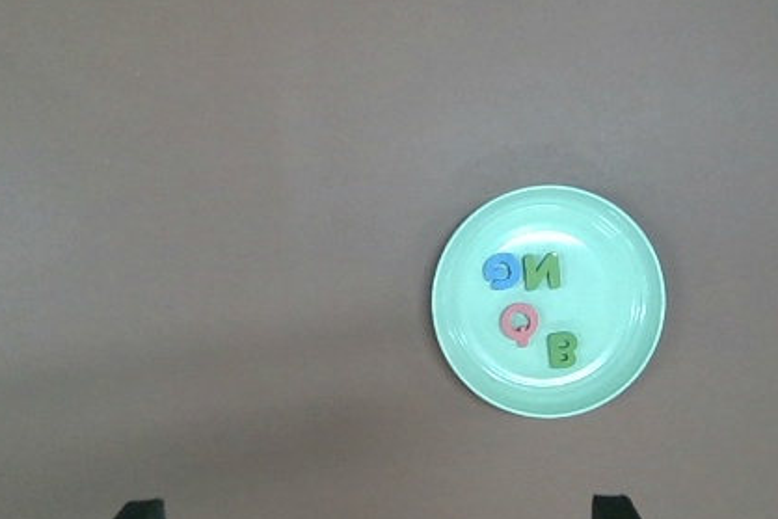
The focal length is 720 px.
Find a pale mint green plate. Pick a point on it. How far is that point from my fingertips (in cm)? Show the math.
Where the fingertips would meet: at (379, 510), depth ~ 16.4 cm
Pale mint green plate: at (548, 296), depth ~ 62.7 cm
Forward = object depth - fingertip depth = 62.7 - 16.4 = 46.3 cm
Right of the fingertips ~ 11.6 cm
Down from the fingertips ~ -1.8 cm
Straight-line distance = sqrt(forward**2 + right**2 + down**2) = sqrt(46.3**2 + 11.6**2 + (-1.8)**2) = 47.8 cm
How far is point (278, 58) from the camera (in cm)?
62.5
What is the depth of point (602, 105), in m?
0.62
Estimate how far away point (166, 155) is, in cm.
62.8
